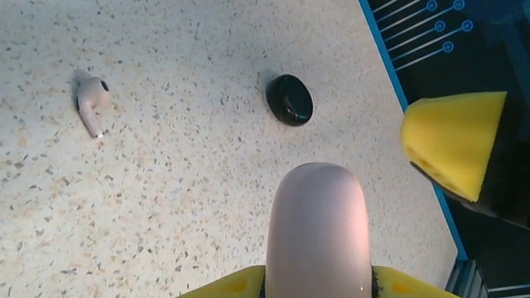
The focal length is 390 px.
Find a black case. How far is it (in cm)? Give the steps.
Location: (290, 100)
Edges: (278, 77), (302, 125)
Size in pixels = √((302 − 278)² + (125 − 77)²) = 54 px
True size ≈ 4.8 cm
Distance = focal length × true size ÷ size in pixels = 390 × 4.8 ÷ 54 = 34.7 cm
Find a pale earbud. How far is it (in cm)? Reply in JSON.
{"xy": [90, 102], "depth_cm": 20.9}
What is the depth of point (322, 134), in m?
0.41
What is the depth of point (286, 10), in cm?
42.9
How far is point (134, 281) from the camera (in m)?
0.20
